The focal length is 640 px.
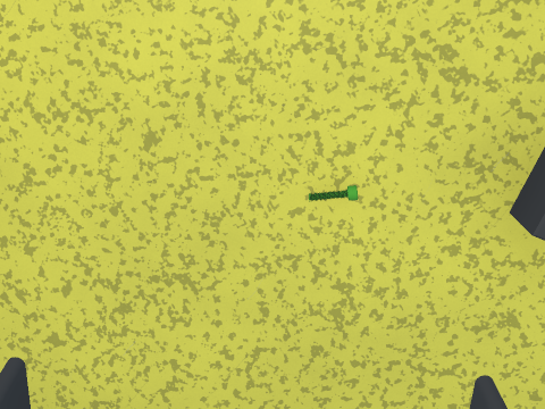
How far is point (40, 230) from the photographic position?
28.5 cm

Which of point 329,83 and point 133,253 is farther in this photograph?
point 133,253

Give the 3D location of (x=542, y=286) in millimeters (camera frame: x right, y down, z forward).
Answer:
(115, 35, 276)

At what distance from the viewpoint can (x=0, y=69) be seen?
0.875 ft

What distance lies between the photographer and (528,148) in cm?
26.1

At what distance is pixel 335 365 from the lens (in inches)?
11.53

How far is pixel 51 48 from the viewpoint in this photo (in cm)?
26.3

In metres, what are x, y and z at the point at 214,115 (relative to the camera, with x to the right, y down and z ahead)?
(-0.024, -0.037, 0.266)

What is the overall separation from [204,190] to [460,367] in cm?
13.8

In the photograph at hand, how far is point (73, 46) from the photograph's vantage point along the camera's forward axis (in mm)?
262

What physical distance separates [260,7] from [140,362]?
0.554 feet

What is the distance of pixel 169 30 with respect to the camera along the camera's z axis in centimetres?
25.8

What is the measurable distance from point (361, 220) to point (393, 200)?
16mm

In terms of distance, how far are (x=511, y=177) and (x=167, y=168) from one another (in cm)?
14.3

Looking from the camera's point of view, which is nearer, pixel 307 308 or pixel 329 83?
pixel 329 83

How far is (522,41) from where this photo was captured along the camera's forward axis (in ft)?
0.821

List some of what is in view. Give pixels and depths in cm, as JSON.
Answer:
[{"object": "bolt", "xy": [336, 194], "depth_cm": 26.6}]
